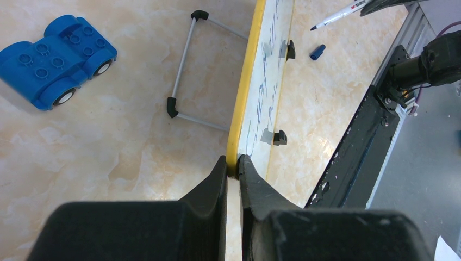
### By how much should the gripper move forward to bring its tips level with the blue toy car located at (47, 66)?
9.6 centimetres

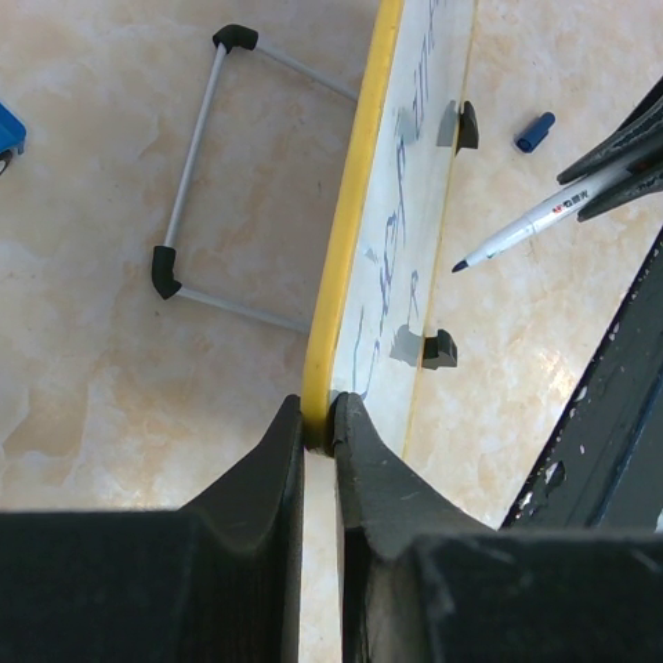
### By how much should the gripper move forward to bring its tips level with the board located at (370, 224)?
3.3 centimetres

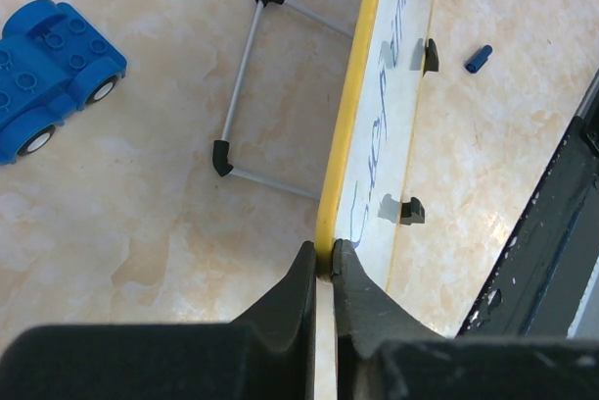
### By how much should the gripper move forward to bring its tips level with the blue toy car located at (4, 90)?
10.0 centimetres

